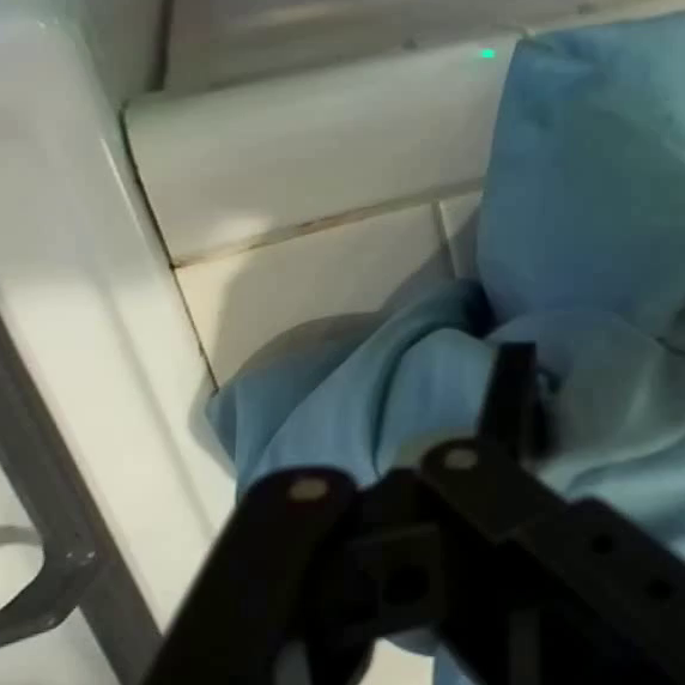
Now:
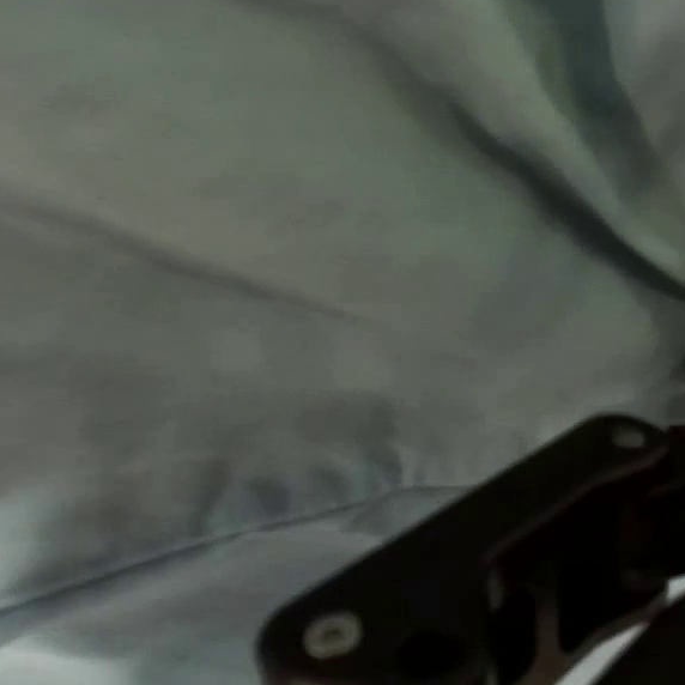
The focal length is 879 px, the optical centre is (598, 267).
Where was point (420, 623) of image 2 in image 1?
on the gripper
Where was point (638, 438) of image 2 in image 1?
on the gripper
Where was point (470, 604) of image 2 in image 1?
on the gripper
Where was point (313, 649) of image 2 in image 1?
on the gripper
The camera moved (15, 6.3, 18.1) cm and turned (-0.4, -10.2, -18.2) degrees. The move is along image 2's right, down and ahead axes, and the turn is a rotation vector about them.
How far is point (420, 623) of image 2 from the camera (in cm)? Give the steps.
Match in image 1: it moves with the camera, so can't triangulate
Depth ~ 8.7 cm
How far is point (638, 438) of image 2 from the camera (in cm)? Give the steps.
Match in image 1: it moves with the camera, so can't triangulate
Depth ~ 11.9 cm
